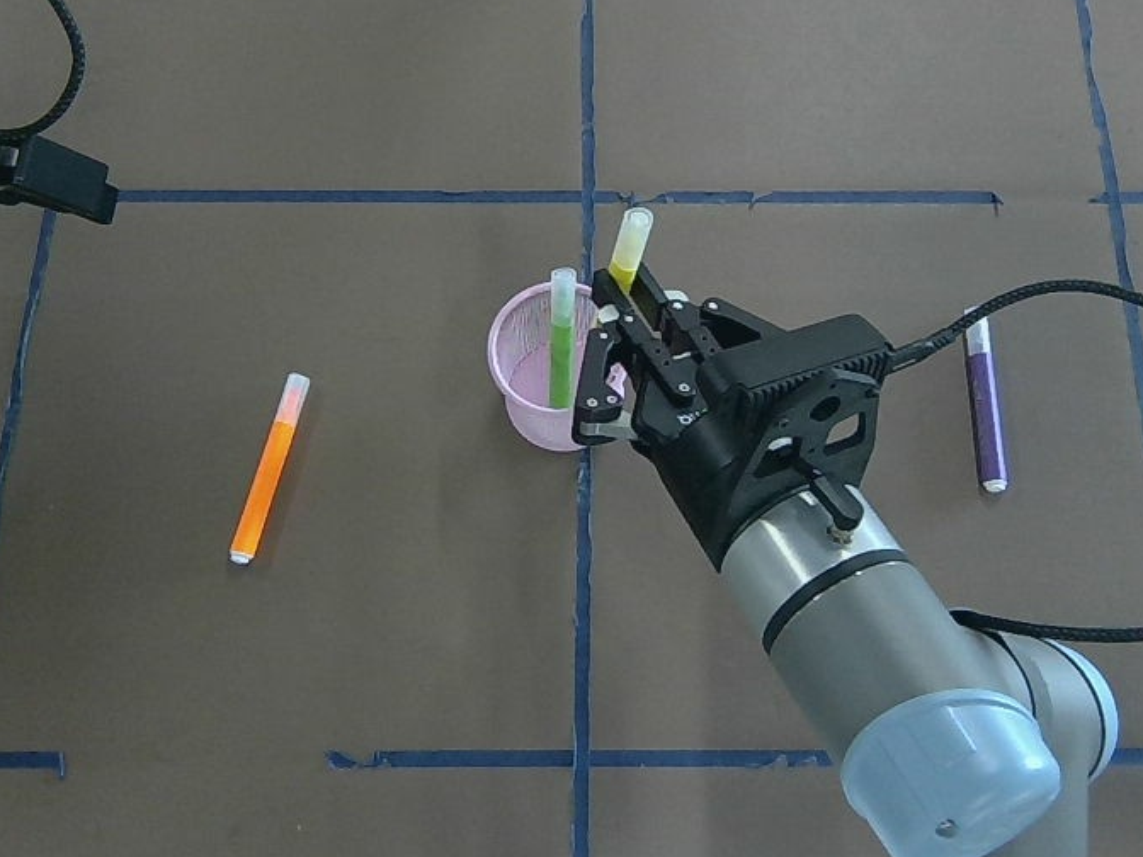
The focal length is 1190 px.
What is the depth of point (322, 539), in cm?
80.7
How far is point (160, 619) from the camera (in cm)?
78.8
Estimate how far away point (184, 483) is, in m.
0.819
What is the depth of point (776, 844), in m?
0.739
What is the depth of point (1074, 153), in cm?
91.6
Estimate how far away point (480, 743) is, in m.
0.759
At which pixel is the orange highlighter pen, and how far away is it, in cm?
(296, 385), 83.5 cm
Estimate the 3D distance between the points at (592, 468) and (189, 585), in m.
0.280
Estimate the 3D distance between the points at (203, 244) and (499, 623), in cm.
36.0
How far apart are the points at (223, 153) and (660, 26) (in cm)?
35.6
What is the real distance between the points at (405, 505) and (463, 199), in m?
0.235
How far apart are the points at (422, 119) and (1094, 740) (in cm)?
63.5
